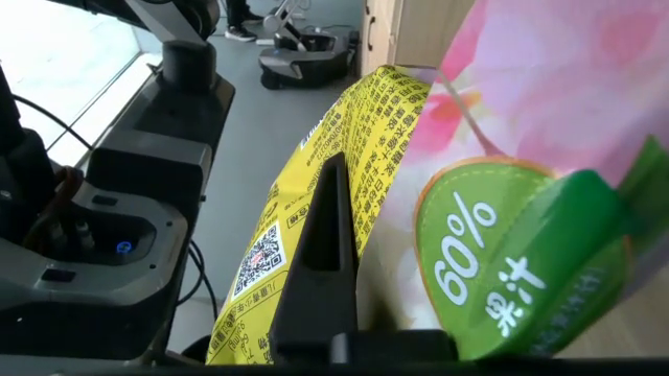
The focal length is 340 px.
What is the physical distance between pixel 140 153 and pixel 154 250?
15.0 cm

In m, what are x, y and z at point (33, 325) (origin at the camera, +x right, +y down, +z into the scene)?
(-0.260, 0.121, 0.294)

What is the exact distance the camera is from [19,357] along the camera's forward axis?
10.89 inches

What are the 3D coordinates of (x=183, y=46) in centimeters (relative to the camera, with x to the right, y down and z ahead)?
(-22.6, -21.3, 51.4)

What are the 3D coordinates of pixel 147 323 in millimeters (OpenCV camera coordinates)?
(-184, 136, 337)

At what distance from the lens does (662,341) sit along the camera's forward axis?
1.419 feet

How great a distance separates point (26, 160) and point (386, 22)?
0.908m

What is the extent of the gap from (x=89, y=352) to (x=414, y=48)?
3.000ft

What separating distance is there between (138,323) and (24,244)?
0.127m

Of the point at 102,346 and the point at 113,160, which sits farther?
the point at 113,160

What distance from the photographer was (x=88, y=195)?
0.398 m

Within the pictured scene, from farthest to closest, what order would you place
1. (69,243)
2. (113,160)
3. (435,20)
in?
(435,20)
(113,160)
(69,243)

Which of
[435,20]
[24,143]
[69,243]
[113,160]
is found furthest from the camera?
[435,20]

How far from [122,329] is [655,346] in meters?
0.623

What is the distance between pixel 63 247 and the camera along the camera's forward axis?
35.3cm

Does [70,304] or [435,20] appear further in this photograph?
[435,20]

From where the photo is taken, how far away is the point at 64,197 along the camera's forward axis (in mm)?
321

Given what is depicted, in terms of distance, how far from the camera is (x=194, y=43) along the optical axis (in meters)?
0.513

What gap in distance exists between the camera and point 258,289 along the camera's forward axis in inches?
3.98

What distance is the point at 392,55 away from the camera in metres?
0.929

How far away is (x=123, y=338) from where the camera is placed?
1.042 feet

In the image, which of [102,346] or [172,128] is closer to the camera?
[102,346]

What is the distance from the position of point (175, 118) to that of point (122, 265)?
25.2 cm
